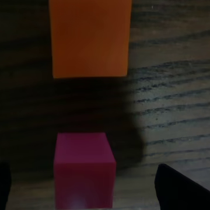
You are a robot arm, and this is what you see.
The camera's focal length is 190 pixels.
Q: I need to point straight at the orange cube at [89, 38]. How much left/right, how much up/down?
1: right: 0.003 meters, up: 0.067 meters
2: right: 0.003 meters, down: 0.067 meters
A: 1
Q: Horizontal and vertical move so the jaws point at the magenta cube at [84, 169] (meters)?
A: Right: 0.002 meters, up: 0.018 meters
